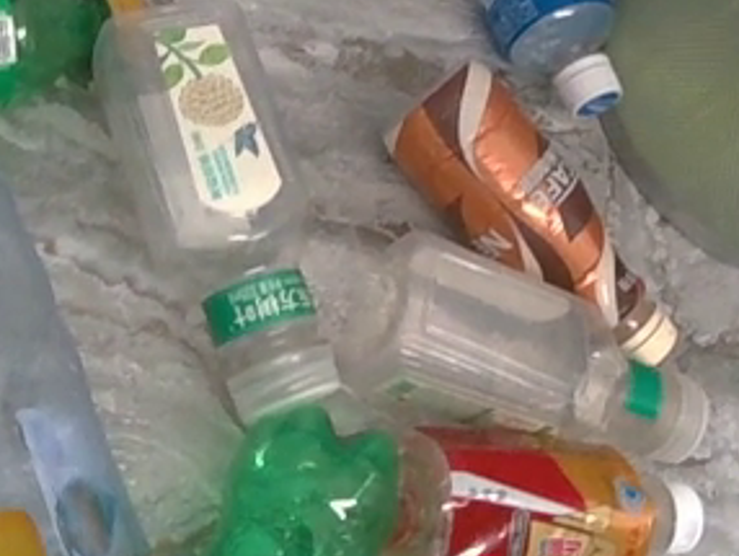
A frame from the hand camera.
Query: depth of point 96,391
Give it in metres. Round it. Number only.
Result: 0.40
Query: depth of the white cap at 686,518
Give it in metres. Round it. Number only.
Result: 0.42
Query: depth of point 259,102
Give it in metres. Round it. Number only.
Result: 0.40
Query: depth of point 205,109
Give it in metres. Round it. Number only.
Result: 0.39
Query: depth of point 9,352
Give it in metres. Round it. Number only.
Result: 0.34
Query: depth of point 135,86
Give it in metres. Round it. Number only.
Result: 0.40
